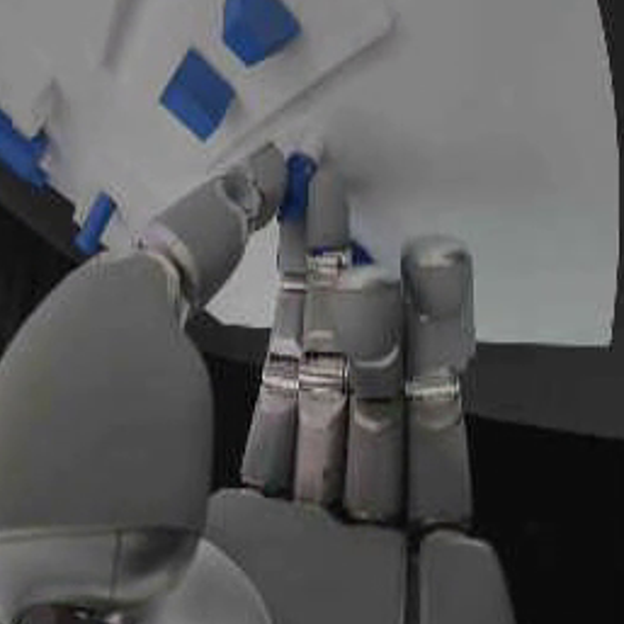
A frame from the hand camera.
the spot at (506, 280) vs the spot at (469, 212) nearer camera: The spot at (469, 212).
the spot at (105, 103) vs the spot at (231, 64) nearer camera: The spot at (231, 64).
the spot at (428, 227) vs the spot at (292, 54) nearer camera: The spot at (292, 54).
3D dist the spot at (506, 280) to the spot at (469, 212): 40mm.
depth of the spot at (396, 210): 135mm.
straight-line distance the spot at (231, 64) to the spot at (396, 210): 79mm.
